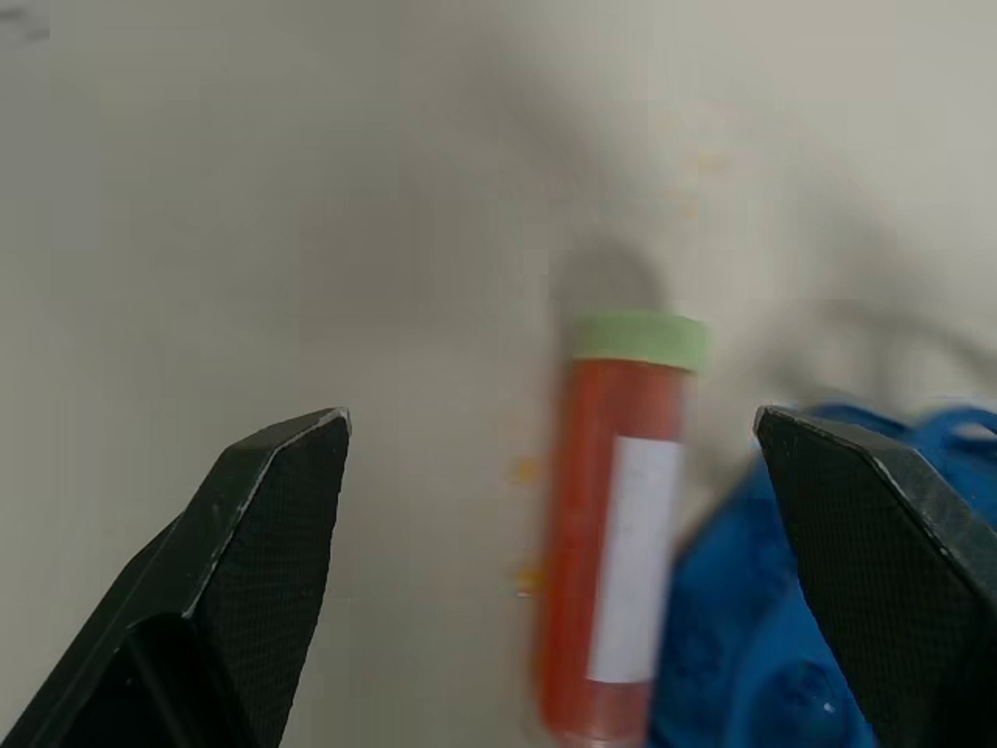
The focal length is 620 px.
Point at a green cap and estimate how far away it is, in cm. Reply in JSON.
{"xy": [625, 335], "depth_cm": 15.4}
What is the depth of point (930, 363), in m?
0.20
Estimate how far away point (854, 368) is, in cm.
19.4
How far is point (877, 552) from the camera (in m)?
0.07
